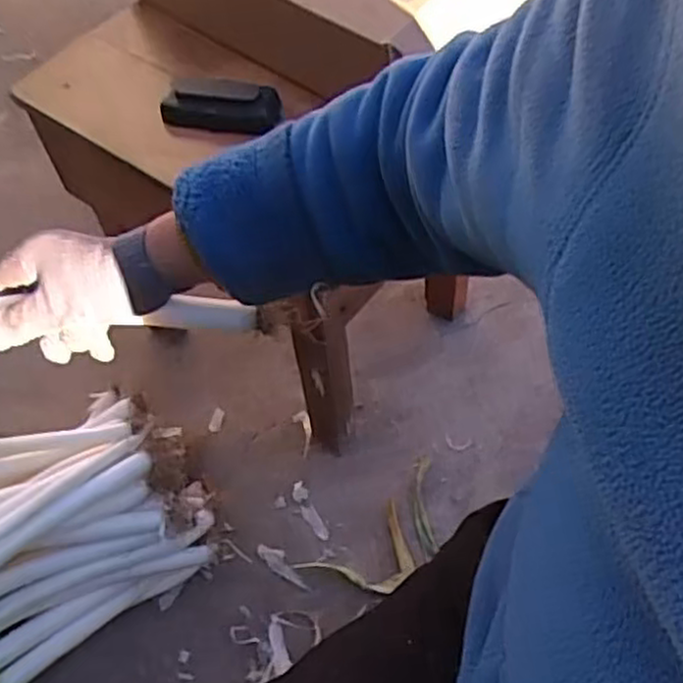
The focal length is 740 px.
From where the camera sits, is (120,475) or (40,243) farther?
(120,475)

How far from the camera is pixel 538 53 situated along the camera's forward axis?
270mm

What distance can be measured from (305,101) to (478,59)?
47.2cm

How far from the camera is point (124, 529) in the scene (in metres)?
0.768

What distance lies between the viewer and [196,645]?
2.693 ft

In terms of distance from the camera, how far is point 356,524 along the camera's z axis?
0.904 meters

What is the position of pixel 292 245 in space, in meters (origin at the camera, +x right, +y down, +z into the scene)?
(-0.028, -0.052, 0.437)

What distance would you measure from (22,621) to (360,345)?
545 mm

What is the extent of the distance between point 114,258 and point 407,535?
0.555m

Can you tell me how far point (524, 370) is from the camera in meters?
1.002

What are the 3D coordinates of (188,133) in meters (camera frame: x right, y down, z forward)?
(-0.148, -0.196, 0.755)

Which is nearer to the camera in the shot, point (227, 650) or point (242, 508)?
point (227, 650)

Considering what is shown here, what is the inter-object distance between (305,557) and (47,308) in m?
0.489

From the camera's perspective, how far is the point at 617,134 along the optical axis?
21.1 cm

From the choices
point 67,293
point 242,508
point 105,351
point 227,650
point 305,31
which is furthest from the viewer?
point 242,508

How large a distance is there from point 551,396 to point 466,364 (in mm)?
123

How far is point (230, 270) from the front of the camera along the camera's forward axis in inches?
17.77

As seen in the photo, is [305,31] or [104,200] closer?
[305,31]

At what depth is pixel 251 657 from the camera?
2.653 ft

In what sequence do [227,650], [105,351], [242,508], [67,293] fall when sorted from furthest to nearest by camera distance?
[242,508] > [227,650] > [105,351] > [67,293]

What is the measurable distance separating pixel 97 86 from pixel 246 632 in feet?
2.002

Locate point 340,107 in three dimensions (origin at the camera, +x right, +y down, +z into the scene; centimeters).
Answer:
(-0.1, -12.8, 43.6)

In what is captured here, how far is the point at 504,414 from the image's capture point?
0.980 meters
